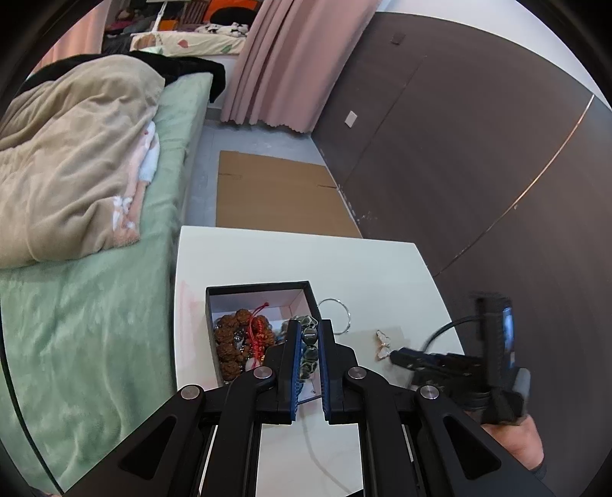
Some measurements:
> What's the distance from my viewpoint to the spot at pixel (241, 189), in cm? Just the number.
104.9
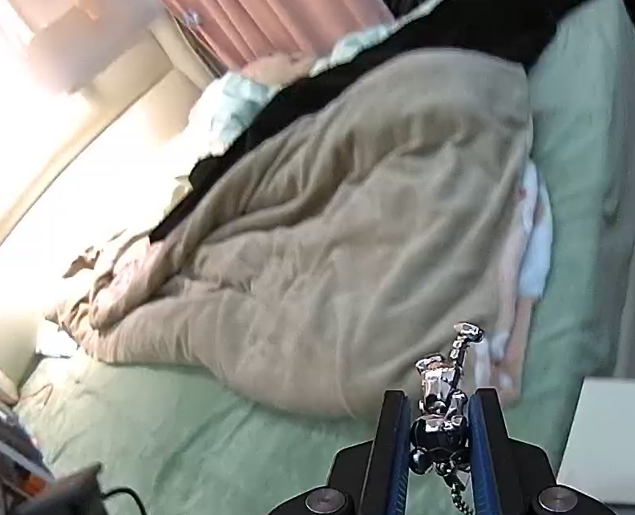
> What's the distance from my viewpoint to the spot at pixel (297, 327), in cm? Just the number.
58.6
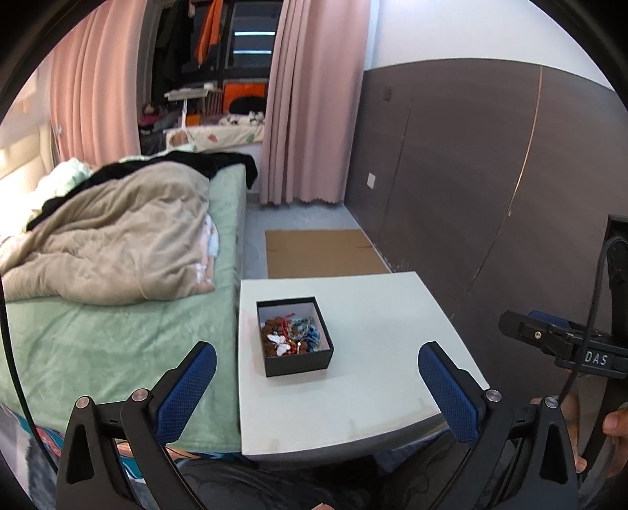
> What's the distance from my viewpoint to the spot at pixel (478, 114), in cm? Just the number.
59.9
